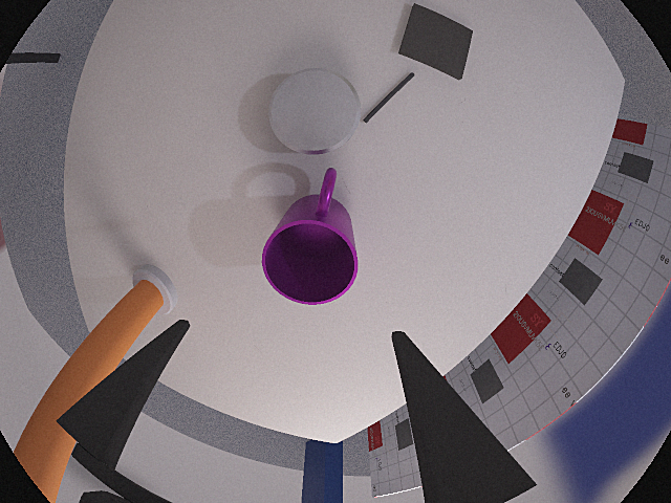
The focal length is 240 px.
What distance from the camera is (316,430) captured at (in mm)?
533

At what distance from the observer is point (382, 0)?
149 mm

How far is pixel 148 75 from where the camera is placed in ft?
0.573

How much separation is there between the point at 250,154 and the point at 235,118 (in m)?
0.045

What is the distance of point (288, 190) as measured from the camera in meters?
0.251

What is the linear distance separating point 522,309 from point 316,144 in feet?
1.837

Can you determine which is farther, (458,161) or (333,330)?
(333,330)

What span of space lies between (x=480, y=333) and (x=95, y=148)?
0.727 m

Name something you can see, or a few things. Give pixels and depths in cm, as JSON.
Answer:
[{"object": "tile", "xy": [436, 41], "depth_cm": 16.4}, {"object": "mug", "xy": [312, 248], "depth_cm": 27.8}, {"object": "can", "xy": [315, 111], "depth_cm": 18.4}]

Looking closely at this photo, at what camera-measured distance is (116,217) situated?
0.261 m

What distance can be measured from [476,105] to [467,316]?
12.21 inches

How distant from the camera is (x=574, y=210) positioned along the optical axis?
247 millimetres

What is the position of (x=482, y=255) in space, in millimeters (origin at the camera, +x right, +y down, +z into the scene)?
(205, 5, 285)

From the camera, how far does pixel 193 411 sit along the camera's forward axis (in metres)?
1.822

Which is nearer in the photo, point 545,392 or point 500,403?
point 545,392

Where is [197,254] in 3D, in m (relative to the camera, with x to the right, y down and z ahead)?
(-0.190, 0.004, 0.288)

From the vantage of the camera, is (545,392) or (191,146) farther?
(545,392)

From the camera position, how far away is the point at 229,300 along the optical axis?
1.054 feet
